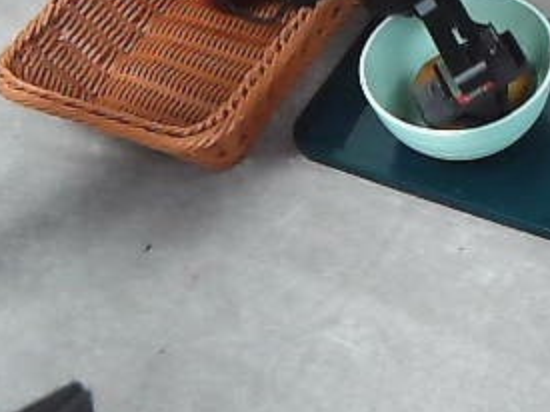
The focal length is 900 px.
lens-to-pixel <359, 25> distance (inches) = 25.7
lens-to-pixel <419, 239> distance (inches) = 20.8
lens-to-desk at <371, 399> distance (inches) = 18.8
